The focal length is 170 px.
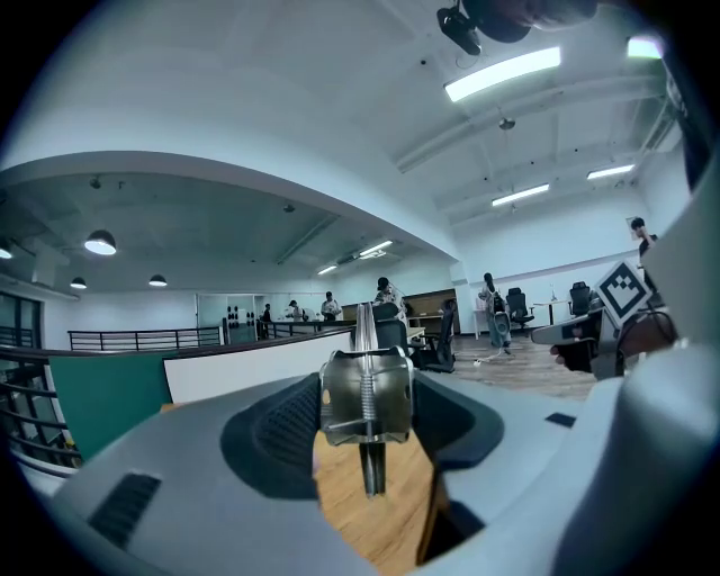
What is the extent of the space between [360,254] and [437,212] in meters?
2.42

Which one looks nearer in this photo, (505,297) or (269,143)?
(269,143)

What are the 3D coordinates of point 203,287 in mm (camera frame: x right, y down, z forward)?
(-4395, -35, 3745)

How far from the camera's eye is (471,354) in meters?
2.71

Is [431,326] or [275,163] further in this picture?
[431,326]

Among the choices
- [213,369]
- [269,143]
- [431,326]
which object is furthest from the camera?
[431,326]

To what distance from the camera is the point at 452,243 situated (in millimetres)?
3896

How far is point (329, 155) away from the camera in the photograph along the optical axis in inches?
58.15

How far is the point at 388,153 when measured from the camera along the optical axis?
236.3 centimetres

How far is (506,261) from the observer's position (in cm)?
338.6

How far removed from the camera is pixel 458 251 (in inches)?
164.37

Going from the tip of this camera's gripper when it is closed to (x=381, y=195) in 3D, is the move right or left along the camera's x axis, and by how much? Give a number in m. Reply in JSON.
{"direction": "right", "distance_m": 0.272}

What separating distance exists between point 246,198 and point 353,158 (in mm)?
2311

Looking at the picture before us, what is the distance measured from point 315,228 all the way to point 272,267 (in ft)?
6.54

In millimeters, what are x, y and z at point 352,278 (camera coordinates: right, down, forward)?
(-248, -345, 5654)

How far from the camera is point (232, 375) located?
656 millimetres

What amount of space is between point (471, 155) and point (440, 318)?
384.1 cm

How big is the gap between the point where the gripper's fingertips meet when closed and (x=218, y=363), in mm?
900

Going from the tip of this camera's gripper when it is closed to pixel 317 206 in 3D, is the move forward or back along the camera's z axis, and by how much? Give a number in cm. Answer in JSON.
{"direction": "forward", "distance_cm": 137.2}

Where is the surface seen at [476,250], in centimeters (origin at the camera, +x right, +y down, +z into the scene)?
(303.9, -100.6, 386.8)

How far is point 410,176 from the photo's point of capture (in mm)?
2744

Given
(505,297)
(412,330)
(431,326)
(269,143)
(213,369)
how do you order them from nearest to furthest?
1. (213,369)
2. (269,143)
3. (412,330)
4. (505,297)
5. (431,326)

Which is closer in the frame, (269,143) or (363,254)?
(269,143)

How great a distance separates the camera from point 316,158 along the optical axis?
4.462 feet

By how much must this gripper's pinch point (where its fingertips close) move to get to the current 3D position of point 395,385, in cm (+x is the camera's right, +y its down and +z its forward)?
(1.1, -0.2, -2.9)

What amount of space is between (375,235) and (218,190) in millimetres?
3949

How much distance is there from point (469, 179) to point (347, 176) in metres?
2.87
